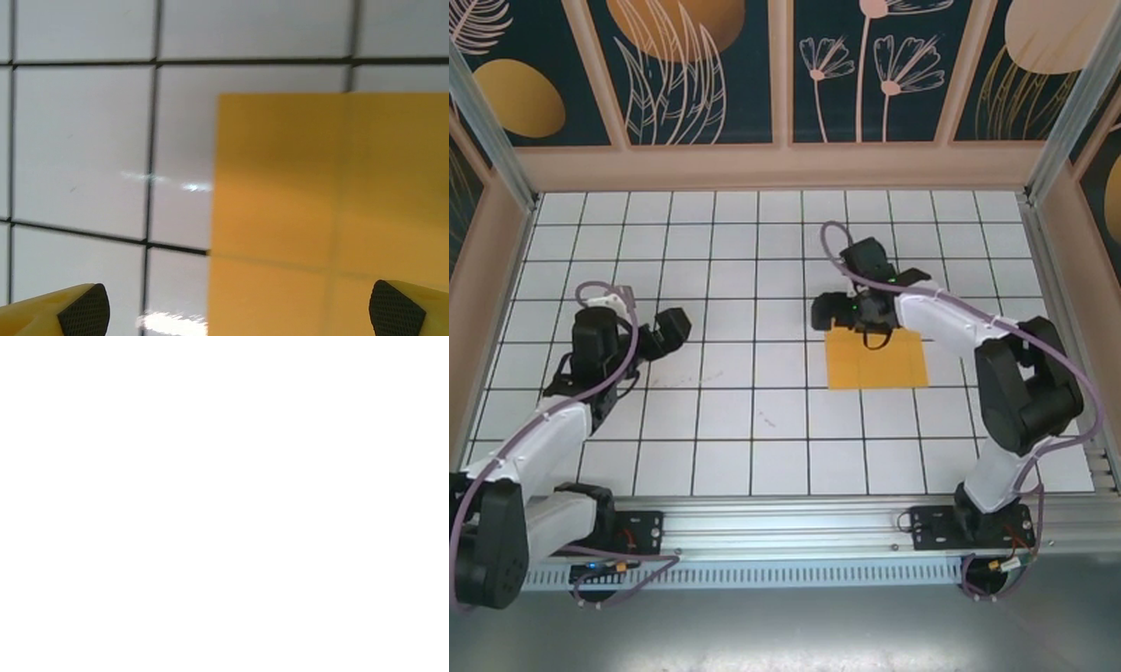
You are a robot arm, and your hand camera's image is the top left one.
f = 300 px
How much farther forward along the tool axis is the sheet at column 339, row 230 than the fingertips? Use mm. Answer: For the fingertips to be even with the sheet at column 339, row 230, the arm must advance 52 mm.
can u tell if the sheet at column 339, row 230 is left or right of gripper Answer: In the photo, the sheet at column 339, row 230 is found to the right of the gripper.
